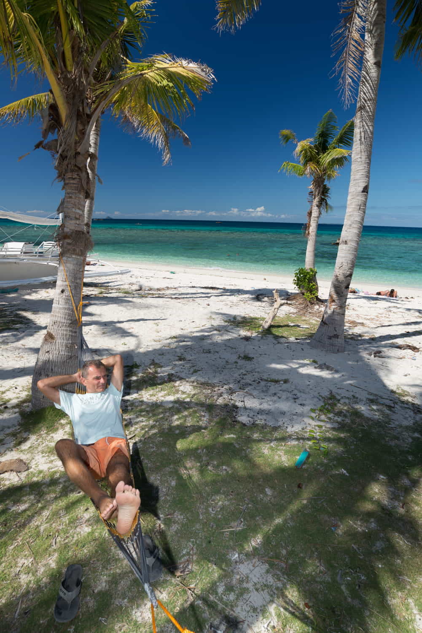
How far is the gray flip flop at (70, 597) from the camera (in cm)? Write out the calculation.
Opposite edges: (77, 564), (62, 623)
Actual size ≈ 35.6 cm
Apparent size = √((77 - 62)² + (623 - 564)²) = 61 px
Focal length ≈ 300 px
Distance = focal length × actual size / apparent size = 300 × 35.6 / 61 = 175.1 cm
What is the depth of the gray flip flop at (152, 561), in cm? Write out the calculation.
Opposite edges: (147, 534), (155, 581)
Actual size ≈ 31.0 cm
Apparent size = √((155 - 147)² + (581 - 534)²) = 48 px
Distance = focal length × actual size / apparent size = 300 × 31.0 / 48 = 193.8 cm
